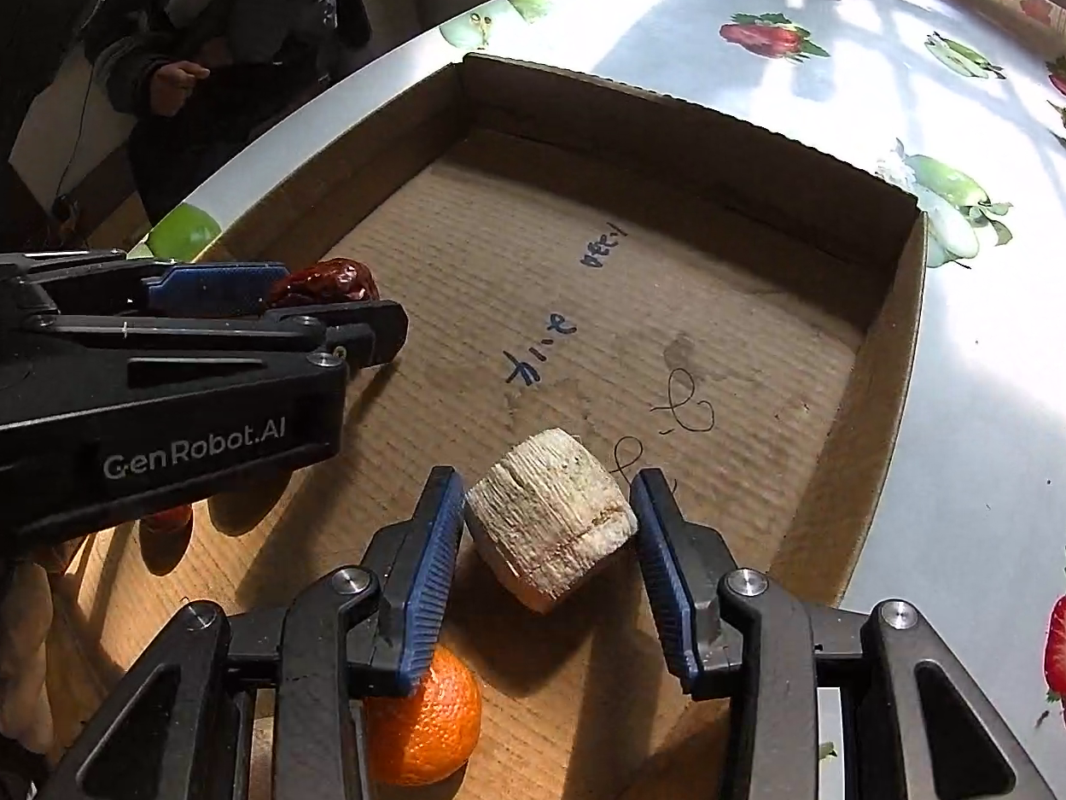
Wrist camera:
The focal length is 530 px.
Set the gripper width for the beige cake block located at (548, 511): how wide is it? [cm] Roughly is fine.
3 centimeters.
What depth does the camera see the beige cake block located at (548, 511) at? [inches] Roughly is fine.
4 inches.
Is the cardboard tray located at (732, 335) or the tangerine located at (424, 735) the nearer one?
The tangerine.
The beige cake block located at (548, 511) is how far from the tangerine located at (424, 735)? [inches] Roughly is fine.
2 inches.
